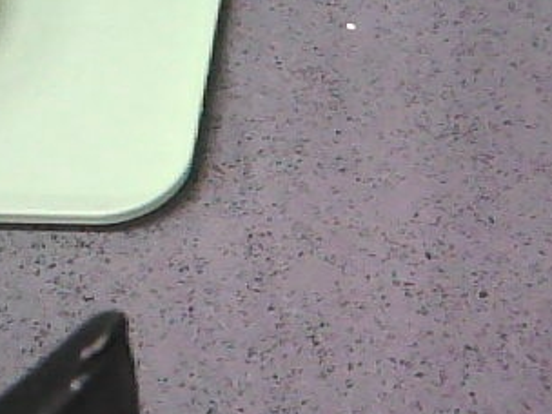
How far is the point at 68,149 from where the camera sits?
399 millimetres

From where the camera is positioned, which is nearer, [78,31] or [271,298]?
[271,298]

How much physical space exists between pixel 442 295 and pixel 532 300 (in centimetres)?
3.6

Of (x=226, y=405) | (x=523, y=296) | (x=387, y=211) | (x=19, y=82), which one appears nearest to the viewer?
(x=226, y=405)

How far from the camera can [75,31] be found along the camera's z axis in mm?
448

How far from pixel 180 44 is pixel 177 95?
35 mm

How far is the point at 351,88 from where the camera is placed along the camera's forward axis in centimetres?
42.2

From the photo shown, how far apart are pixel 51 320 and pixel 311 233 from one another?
0.10 m

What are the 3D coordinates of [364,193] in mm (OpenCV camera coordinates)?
(38, -6, 382)

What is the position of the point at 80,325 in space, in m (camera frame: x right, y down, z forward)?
(-0.072, 0.043, 0.347)

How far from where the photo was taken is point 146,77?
0.43 metres

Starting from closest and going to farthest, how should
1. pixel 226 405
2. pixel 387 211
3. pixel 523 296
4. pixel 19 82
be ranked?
pixel 226 405, pixel 523 296, pixel 387 211, pixel 19 82

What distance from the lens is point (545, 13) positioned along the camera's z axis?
1.486 feet

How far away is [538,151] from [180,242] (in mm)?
163

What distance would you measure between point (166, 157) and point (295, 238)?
0.07 m

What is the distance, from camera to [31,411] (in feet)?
0.30

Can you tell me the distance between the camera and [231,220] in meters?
0.38

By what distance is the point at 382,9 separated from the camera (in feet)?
1.50

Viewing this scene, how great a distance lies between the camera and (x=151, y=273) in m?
0.36

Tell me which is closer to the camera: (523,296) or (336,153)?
(523,296)

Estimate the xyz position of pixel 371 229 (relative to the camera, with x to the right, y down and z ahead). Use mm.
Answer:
(39, 9, 371)

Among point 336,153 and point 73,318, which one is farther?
point 336,153

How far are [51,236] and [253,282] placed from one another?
0.08 meters
